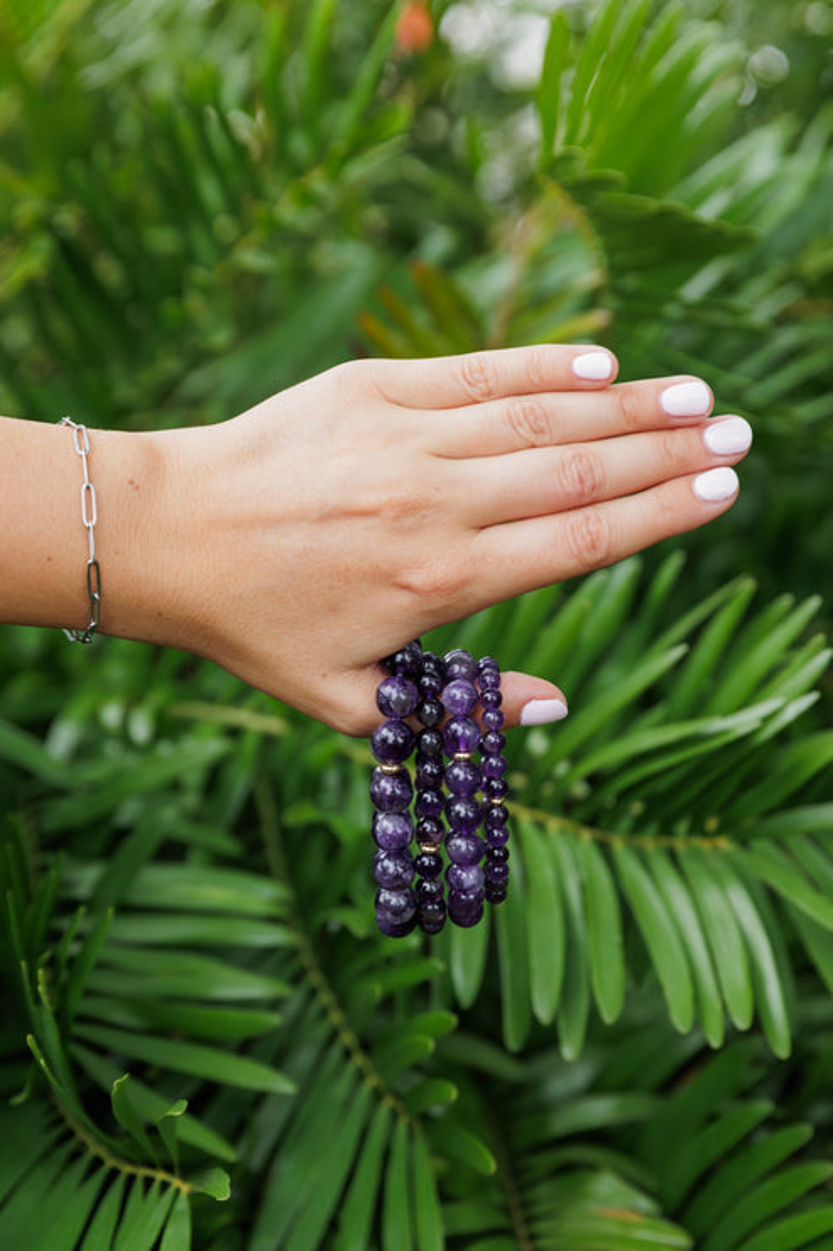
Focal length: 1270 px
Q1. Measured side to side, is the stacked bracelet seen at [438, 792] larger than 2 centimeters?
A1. Yes.

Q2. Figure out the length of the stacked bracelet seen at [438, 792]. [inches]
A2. 2.9

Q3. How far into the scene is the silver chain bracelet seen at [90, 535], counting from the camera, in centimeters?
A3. 32.7

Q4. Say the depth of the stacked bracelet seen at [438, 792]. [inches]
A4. 13.4

